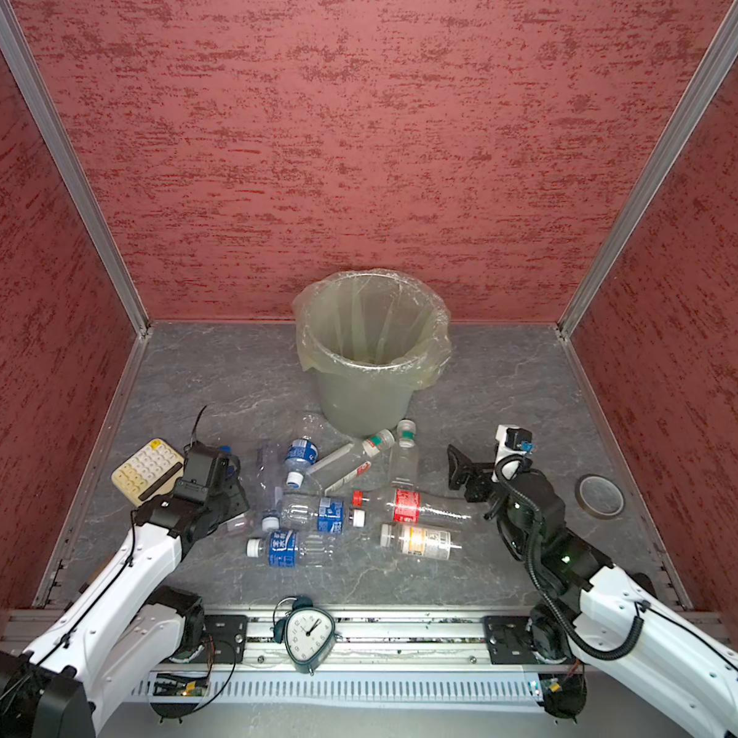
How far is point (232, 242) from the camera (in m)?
1.070
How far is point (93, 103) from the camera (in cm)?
83.8
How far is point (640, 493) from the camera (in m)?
0.984
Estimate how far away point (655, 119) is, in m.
0.850
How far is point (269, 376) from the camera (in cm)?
112.6
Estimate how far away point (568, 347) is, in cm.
124.8
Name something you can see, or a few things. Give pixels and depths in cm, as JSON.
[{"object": "green cap slim bottle", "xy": [347, 459], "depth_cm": 96.7}, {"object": "green heart alarm clock", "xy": [307, 631], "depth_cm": 73.2}, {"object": "tape roll", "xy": [598, 492], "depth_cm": 93.6}, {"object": "clear green bin liner", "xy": [395, 323], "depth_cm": 98.0}]
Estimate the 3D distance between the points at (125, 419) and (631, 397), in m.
1.168
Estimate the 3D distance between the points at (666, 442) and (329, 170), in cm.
88.5
